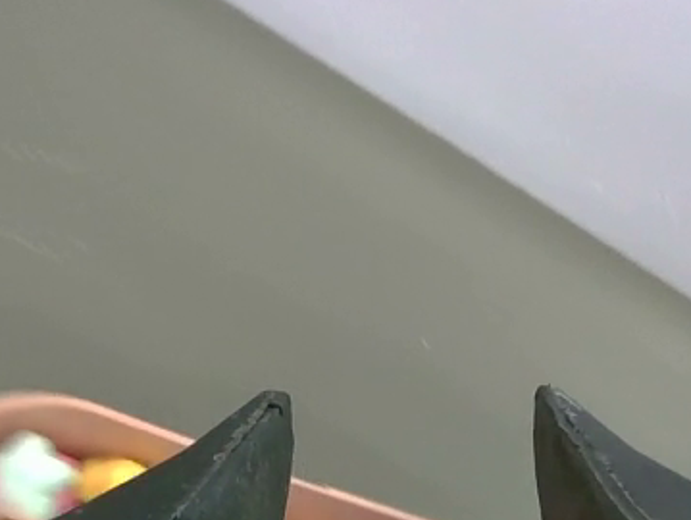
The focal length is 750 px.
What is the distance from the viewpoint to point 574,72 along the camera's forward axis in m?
0.516

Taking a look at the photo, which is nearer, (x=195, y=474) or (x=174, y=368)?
(x=195, y=474)

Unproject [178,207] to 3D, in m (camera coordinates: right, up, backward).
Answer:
(-0.074, 0.023, -0.343)

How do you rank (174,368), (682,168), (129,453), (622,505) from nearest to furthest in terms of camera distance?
(622,505), (129,453), (174,368), (682,168)

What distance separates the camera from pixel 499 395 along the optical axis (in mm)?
358

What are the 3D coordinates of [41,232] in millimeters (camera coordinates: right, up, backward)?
(-116, 10, -298)

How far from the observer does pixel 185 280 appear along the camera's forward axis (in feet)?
1.037

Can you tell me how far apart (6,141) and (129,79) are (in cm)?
8.4

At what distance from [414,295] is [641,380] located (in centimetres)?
15.6

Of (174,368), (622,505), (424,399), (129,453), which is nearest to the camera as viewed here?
(622,505)

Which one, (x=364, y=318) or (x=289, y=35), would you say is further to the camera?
(x=289, y=35)

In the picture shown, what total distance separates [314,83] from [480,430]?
24.4 centimetres

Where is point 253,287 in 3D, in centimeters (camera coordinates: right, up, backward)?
(-4.0, -1.3, -33.1)

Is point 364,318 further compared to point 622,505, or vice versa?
point 364,318

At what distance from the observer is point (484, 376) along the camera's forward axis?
0.363 m

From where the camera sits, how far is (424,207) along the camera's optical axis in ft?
1.438

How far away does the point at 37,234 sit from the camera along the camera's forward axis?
296 mm

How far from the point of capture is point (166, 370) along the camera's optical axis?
0.922 feet

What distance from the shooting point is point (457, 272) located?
411mm

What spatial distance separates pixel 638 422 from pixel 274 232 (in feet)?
0.728

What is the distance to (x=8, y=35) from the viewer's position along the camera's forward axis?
14.44 inches

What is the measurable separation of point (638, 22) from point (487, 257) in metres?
0.196

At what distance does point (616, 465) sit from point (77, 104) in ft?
1.050
